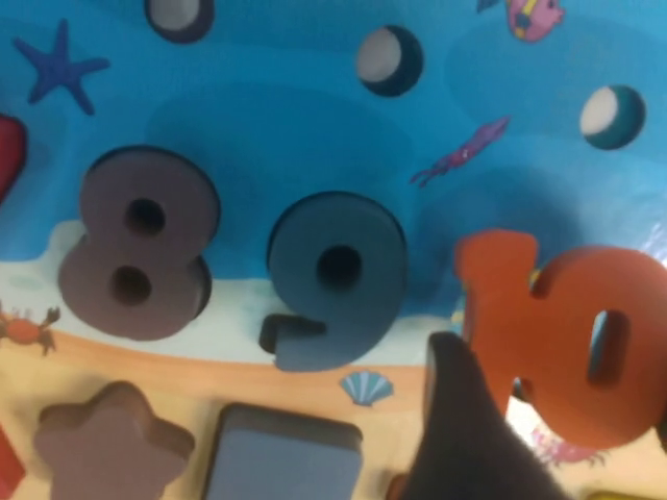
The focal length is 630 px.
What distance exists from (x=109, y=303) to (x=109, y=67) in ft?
0.162

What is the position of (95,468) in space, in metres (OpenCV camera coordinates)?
(-0.055, 0.051, 0.152)

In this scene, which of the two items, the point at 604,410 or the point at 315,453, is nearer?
the point at 604,410

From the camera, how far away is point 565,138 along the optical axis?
13.0 cm

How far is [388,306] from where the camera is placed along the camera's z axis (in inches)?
5.45

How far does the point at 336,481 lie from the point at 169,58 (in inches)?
4.09

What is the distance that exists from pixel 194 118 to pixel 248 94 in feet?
0.040

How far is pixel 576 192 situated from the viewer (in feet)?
0.441

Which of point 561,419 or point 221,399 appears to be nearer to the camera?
point 561,419

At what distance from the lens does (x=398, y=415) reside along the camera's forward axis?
15.4cm

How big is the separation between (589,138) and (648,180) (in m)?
0.016

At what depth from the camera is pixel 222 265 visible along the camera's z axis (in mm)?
140

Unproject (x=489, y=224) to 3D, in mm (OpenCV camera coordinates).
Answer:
(36, -7, 136)

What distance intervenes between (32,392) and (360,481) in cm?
8.3

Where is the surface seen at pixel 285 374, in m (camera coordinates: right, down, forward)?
(-0.010, 0.028, 0.150)

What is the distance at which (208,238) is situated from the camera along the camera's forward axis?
132 mm

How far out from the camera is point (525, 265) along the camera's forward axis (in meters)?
0.114

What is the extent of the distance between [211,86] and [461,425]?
8.3 centimetres

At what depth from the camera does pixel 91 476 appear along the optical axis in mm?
153

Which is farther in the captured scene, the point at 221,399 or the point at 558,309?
the point at 221,399

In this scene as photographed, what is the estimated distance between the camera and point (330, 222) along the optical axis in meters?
0.132
